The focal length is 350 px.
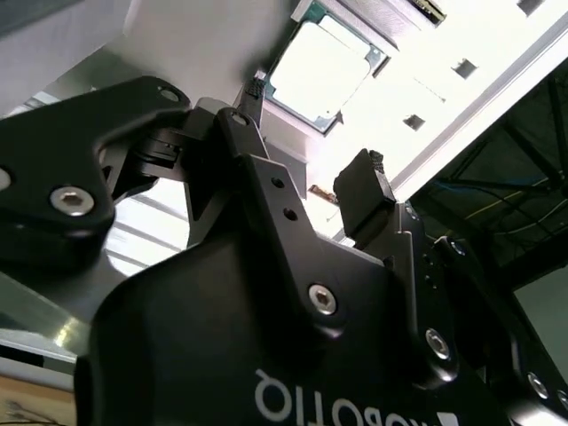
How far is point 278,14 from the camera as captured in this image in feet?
0.59

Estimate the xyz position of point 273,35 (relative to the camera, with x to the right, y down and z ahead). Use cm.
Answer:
(-0.4, -9.4, 18.6)

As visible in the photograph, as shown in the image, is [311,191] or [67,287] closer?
[67,287]

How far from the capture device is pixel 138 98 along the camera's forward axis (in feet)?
0.32

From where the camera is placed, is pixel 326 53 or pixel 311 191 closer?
pixel 326 53

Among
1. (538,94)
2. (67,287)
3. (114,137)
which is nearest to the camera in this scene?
(67,287)

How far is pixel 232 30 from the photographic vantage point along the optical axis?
0.608 feet

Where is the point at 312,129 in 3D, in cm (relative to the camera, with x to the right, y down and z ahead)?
(1.8, -4.9, 21.0)

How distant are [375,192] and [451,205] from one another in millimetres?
1317

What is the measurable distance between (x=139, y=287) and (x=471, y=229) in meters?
1.55

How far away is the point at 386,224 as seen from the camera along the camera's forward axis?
0.13 m

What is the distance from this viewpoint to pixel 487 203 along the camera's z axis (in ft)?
4.30

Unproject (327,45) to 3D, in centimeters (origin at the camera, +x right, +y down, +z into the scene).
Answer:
(2.3, -8.4, 17.8)

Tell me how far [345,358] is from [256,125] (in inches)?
3.21

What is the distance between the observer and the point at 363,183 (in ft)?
0.49

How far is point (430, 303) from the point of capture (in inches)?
3.41

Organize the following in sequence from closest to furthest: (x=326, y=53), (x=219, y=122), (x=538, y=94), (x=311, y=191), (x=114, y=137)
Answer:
(x=114, y=137) → (x=219, y=122) → (x=326, y=53) → (x=311, y=191) → (x=538, y=94)

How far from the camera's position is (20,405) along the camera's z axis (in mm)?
868

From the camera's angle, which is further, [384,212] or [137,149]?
[384,212]

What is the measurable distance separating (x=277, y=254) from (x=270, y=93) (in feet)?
0.47

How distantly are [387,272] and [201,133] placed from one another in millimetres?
69

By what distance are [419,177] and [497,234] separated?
1.41 meters

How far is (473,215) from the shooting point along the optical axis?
135.0 cm
